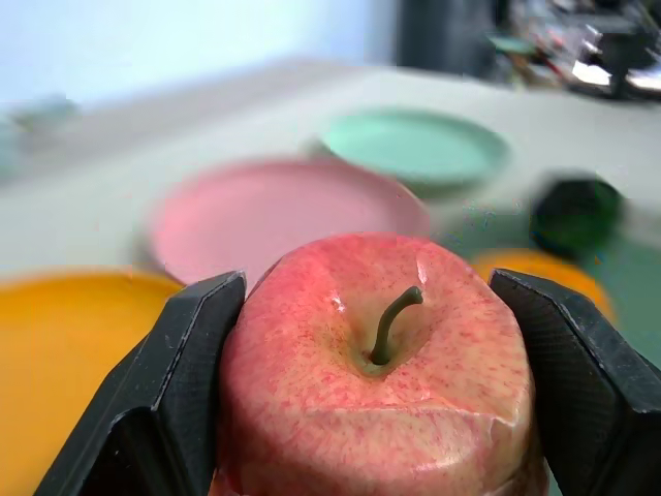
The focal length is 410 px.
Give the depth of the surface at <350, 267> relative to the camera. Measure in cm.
Approximately 9.1 centimetres
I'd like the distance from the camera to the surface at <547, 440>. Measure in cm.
Approximately 7.0 centimetres
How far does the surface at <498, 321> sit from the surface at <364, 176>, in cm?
Approximately 28.4 centimetres
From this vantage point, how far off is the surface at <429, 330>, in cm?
Approximately 7.7 centimetres
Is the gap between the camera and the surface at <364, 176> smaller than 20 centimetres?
No
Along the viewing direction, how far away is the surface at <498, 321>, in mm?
Approximately 76 millimetres
